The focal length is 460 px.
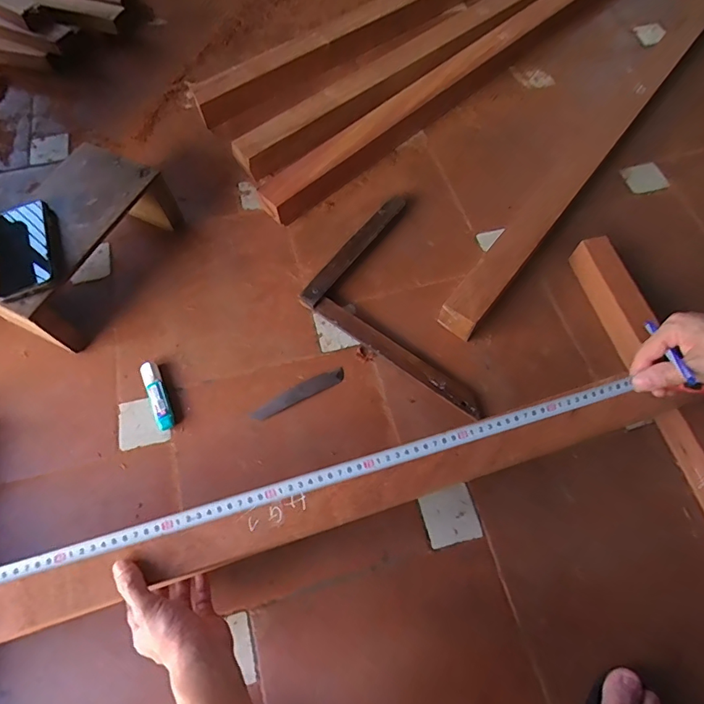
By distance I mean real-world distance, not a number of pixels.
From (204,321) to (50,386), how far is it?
24.0 cm

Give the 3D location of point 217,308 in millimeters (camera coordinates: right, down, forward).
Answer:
(-209, -68, 710)

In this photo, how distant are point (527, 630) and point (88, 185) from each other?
0.846 meters

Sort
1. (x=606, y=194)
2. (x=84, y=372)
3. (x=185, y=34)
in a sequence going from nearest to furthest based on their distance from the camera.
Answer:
1. (x=84, y=372)
2. (x=606, y=194)
3. (x=185, y=34)

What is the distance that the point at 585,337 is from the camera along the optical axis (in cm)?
70.8

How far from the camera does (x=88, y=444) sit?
634mm

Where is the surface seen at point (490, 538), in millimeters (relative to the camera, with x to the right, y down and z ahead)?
(174, 234, 572)

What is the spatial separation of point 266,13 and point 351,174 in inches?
20.52

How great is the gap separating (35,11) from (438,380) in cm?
108.3

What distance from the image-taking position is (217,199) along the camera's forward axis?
806mm

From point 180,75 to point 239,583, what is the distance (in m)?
0.938

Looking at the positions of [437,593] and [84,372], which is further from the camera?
[84,372]

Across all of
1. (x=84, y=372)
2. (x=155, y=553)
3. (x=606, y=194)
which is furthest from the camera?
(x=606, y=194)

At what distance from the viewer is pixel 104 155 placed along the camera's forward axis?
0.710 metres

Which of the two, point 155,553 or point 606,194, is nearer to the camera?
point 155,553

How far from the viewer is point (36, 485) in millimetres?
609

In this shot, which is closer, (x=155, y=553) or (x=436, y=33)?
(x=155, y=553)

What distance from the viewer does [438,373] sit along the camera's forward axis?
25.89 inches

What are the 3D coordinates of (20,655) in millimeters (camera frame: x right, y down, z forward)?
(-381, 348, 522)

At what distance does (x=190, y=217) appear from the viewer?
790 millimetres

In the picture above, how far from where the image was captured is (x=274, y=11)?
3.372 ft

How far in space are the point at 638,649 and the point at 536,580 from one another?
12.8 cm

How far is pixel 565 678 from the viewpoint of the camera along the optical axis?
510mm
